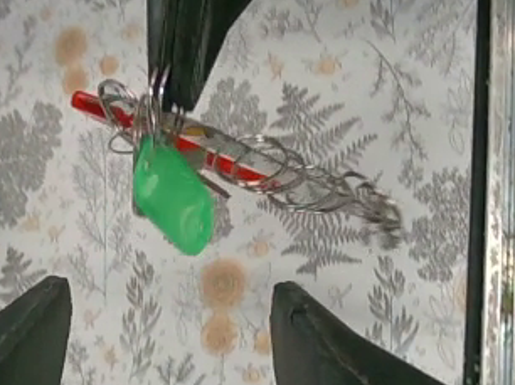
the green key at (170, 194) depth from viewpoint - 18 centimeters
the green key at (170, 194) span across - 2 centimeters
